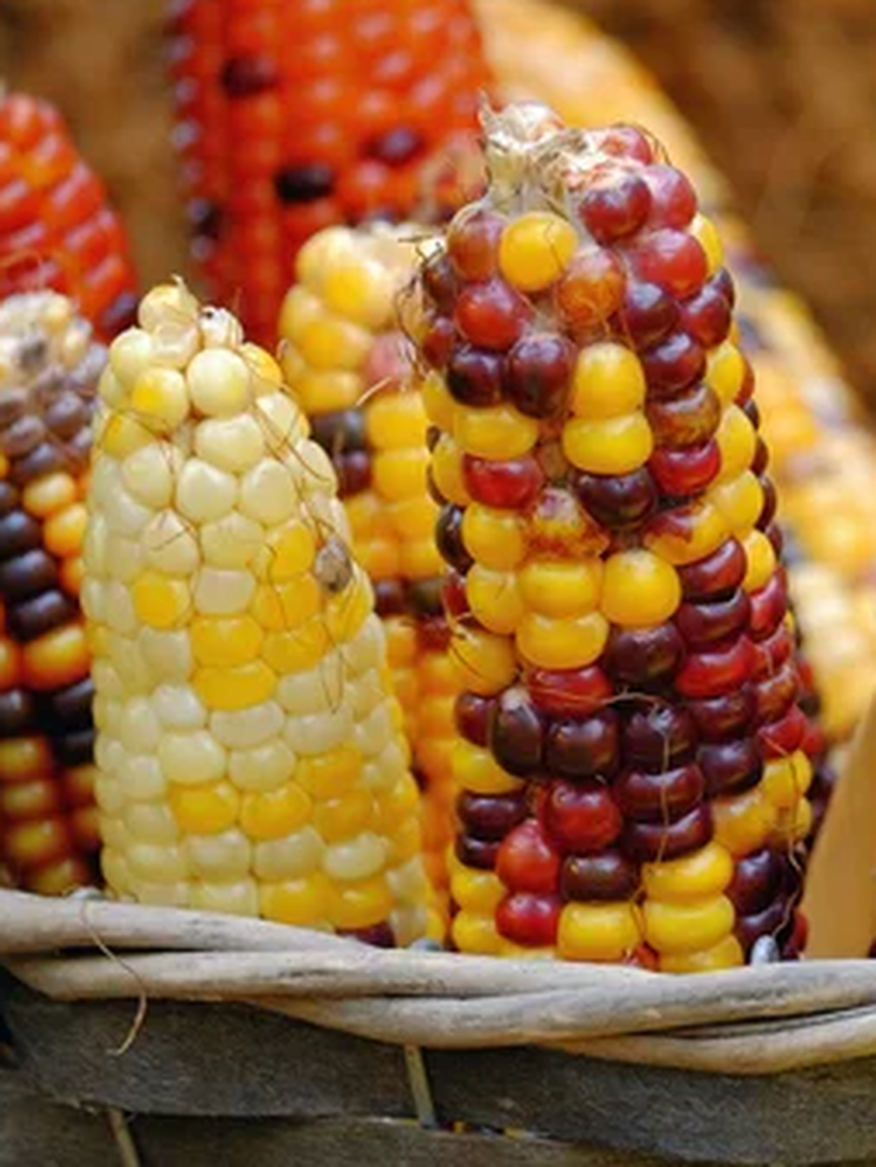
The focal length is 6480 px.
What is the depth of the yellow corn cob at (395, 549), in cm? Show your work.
Edges: (404, 224), (439, 897)
Physical size ≈ 7.6 cm
Apparent size = sqrt((439 - 404)^2 + (897 - 224)^2) = 674 px
Distance from the camera = focal length * physical size / apparent size = 6480 * 7.6 / 674 = 73.1 cm
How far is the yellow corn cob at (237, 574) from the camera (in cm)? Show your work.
Edges: (167, 283), (283, 923)
Physical size ≈ 6.9 cm
Apparent size = sqrt((283 - 167)^2 + (923 - 283)^2) = 650 px
Distance from the camera = focal length * physical size / apparent size = 6480 * 6.9 / 650 = 68.8 cm
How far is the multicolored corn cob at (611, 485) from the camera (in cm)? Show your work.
Edges: (578, 129), (644, 966)
Physical size ≈ 8.8 cm
Apparent size = sqrt((644 - 578)^2 + (966 - 129)^2) = 840 px
Distance from the camera = focal length * physical size / apparent size = 6480 * 8.8 / 840 = 67.9 cm
